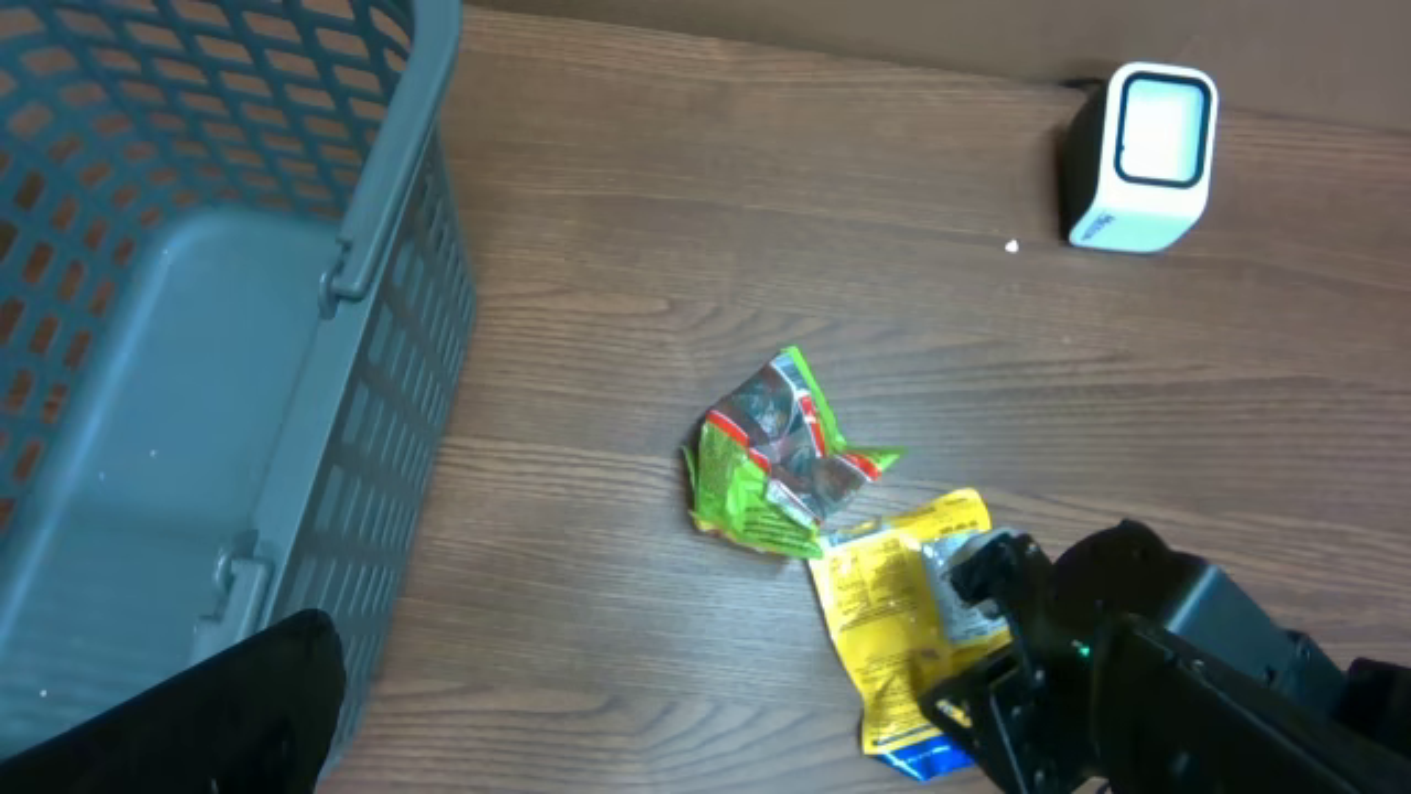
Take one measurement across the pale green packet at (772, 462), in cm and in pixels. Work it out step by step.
Real size: about 10.3 cm
Edge pixels: (716, 407), (826, 515)
Size in pixels = sqrt((826 - 716)^2 + (515 - 407)^2) = 154 px
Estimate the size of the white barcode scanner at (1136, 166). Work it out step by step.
Real size: about 13.9 cm
Edge pixels: (1128, 249), (1147, 65)
Size in pixels = sqrt((1147 - 1128)^2 + (249 - 65)^2) = 185 px
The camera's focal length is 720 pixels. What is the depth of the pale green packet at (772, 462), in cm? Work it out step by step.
Depth = focal length * real size / size in pixels = 720 * 10.3 / 154 = 48.2 cm
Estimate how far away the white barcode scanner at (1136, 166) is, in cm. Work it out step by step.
Depth = focal length * real size / size in pixels = 720 * 13.9 / 185 = 54.1 cm
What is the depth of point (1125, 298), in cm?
58.9
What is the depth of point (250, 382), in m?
0.484
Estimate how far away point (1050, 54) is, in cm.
61.4
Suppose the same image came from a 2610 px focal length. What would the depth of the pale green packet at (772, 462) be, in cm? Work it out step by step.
Depth = focal length * real size / size in pixels = 2610 * 10.3 / 154 = 174.6 cm
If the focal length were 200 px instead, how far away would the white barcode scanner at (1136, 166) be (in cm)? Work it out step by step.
Depth = focal length * real size / size in pixels = 200 * 13.9 / 185 = 15.0 cm
